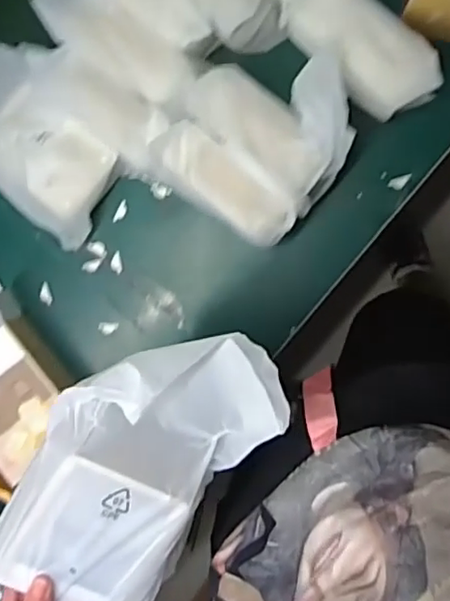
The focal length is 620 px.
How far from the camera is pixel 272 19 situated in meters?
0.647

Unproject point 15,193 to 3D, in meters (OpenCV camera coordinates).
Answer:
(-0.239, -0.122, 0.704)

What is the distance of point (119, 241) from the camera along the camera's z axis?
763 mm

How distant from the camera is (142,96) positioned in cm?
62.8

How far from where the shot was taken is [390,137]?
2.310 ft

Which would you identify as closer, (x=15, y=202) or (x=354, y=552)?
(x=354, y=552)

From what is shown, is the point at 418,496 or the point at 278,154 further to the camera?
the point at 278,154

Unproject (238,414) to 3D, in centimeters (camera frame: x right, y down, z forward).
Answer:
(1.0, 8.9, 48.7)

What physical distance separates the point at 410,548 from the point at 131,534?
0.218m

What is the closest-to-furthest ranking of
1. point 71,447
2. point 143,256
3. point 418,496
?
point 418,496
point 71,447
point 143,256

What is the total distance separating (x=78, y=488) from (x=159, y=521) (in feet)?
0.219

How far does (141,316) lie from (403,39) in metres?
0.435

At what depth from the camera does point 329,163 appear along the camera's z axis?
0.616 metres

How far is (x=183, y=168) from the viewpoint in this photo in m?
0.642

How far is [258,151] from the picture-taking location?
0.630 metres

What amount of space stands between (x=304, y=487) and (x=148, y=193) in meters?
0.411

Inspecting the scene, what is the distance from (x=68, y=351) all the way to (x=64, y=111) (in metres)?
0.295

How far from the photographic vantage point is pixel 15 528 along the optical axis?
482mm

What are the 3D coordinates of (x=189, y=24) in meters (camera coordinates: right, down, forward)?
(-0.035, -0.272, 0.603)

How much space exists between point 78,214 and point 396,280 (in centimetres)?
83.9

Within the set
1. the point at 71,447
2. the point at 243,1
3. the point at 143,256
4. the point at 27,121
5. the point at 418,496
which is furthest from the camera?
the point at 143,256

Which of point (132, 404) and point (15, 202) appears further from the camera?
point (15, 202)

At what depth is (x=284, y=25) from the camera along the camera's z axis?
2.140 ft
